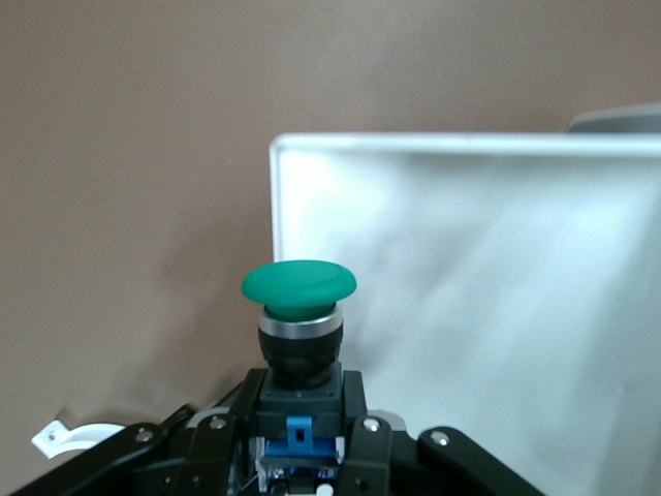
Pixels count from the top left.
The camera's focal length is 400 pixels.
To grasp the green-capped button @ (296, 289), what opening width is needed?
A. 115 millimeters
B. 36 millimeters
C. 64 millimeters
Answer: B
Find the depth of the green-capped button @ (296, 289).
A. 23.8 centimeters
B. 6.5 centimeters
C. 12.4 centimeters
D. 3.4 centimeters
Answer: C
